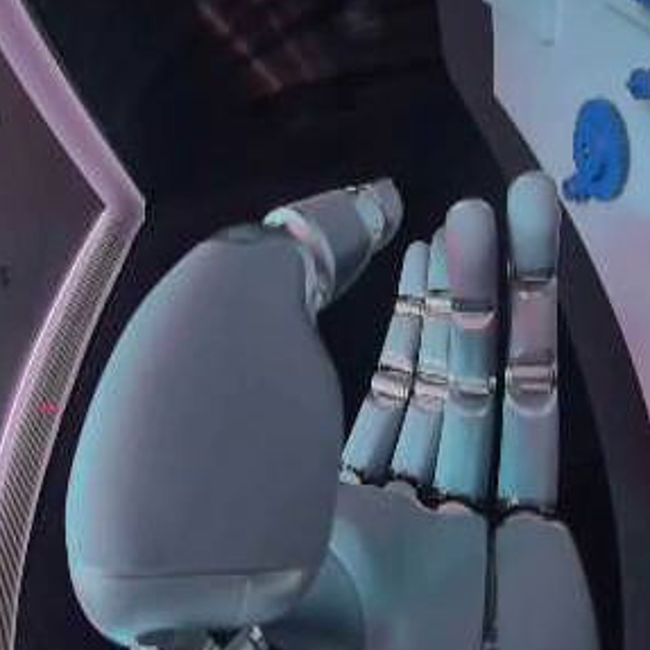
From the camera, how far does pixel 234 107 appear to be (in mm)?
1249

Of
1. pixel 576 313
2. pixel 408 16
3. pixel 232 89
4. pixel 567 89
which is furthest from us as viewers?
pixel 232 89

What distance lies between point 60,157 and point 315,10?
4.518ft

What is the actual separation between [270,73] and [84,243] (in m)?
1.095

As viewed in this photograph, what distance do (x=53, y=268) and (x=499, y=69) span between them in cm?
169.3

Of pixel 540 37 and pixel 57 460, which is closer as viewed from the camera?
pixel 540 37

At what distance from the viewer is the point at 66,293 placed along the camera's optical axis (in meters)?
1.119

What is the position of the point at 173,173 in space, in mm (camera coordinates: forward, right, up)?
(1551, -870, 689)

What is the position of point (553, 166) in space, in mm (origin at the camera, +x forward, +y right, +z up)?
(251, 238, 128)

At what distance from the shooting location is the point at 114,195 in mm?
1357

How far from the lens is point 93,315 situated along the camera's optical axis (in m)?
1.213

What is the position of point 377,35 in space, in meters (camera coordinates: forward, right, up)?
(0.933, 0.196, 0.856)

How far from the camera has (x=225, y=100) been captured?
1230 millimetres

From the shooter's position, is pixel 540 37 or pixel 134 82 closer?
pixel 540 37

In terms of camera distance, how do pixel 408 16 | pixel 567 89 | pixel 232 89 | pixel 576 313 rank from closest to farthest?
pixel 567 89, pixel 576 313, pixel 408 16, pixel 232 89

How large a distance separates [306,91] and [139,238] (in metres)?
1.007

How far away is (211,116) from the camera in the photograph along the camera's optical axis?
129.4 centimetres

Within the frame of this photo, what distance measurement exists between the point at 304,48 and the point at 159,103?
79.6 cm

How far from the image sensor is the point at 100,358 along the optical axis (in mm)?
1088

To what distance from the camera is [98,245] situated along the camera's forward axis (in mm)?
1266

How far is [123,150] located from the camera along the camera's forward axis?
1.479 m

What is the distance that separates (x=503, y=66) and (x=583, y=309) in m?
0.258

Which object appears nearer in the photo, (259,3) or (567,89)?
(567,89)
